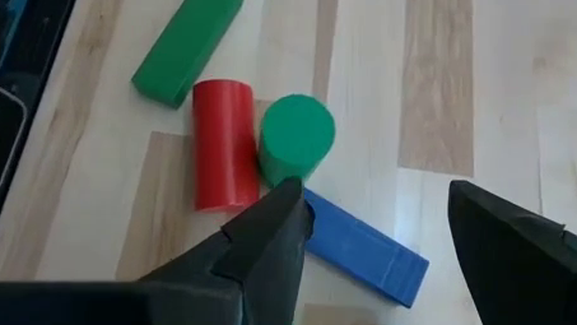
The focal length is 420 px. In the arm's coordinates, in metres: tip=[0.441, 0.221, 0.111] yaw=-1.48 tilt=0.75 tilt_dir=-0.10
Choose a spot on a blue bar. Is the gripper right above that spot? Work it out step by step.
Blue bar: at (361, 247)
Going straight down, the gripper lands at: (330, 235)
Offset right in the image ≈ 0.016 m
Offset up in the image ≈ -0.005 m
Image right, in the arm's axes = (cos(yaw), sin(yaw)) = (cos(-1.48), sin(-1.48)) = (0.091, -0.996)
Image up, in the arm's axes = (-sin(yaw), cos(yaw)) = (0.996, 0.091)
Move = offset right × image right + offset up × image up = 0.016 × (0.091, -0.996) + (-0.005) × (0.996, 0.091) = (-0.004, -0.016) m
New position = tip + move = (0.441, 0.221) + (-0.004, -0.016) = (0.437, 0.205) m
Length of the move = √((-0.004)² + (-0.016)²) = 0.016 m
Lined up (within 0.02 m)? 0.016 < 0.02, so yes
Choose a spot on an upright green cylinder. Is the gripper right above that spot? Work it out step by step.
Upright green cylinder: at (297, 135)
Going straight down, the gripper lands at: (330, 235)
Offset right in the image ≈ -0.020 m
Offset up in the image ≈ 0.032 m
Image right, in the arm's axes = (cos(yaw), sin(yaw)) = (cos(-1.48), sin(-1.48)) = (0.091, -0.996)
Image up, in the arm's axes = (-sin(yaw), cos(yaw)) = (0.996, 0.091)
Move = offset right × image right + offset up × image up = -0.020 × (0.091, -0.996) + 0.032 × (0.996, 0.091) = (0.030, 0.023) m
New position = tip + move = (0.441, 0.221) + (0.030, 0.023) = (0.471, 0.244) m
Length of the move = √(0.030² + 0.023²) = 0.038 m
Lined up (within 0.02 m)? 0.038 ≥ 0.02, so no
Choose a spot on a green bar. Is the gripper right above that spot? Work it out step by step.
Green bar: at (189, 37)
Going straight down, the gripper lands at: (330, 235)
Offset right in the image ≈ -0.076 m
Offset up in the image ≈ 0.096 m
Image right, in the arm's axes = (cos(yaw), sin(yaw)) = (cos(-1.48), sin(-1.48)) = (0.091, -0.996)
Image up, in the arm's axes = (-sin(yaw), cos(yaw)) = (0.996, 0.091)
Move = offset right × image right + offset up × image up = -0.076 × (0.091, -0.996) + 0.096 × (0.996, 0.091) = (0.089, 0.084) m
New position = tip + move = (0.441, 0.221) + (0.089, 0.084) = (0.530, 0.305) m
Length of the move = √(0.089² + 0.084²) = 0.122 m
Lined up (within 0.02 m)? 0.122 ≥ 0.02, so no
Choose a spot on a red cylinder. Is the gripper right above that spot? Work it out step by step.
Red cylinder: at (223, 142)
Going straight down, the gripper lands at: (330, 235)
Offset right in the image ≈ -0.051 m
Offset up in the image ≈ 0.038 m
Image right, in the arm's axes = (cos(yaw), sin(yaw)) = (cos(-1.48), sin(-1.48)) = (0.091, -0.996)
Image up, in the arm's axes = (-sin(yaw), cos(yaw)) = (0.996, 0.091)
Move = offset right × image right + offset up × image up = -0.051 × (0.091, -0.996) + 0.038 × (0.996, 0.091) = (0.033, 0.054) m
New position = tip + move = (0.441, 0.221) + (0.033, 0.054) = (0.474, 0.275) m
Length of the move = √(0.033² + 0.054²) = 0.063 m
Lined up (within 0.02 m)? 0.063 ≥ 0.02, so no
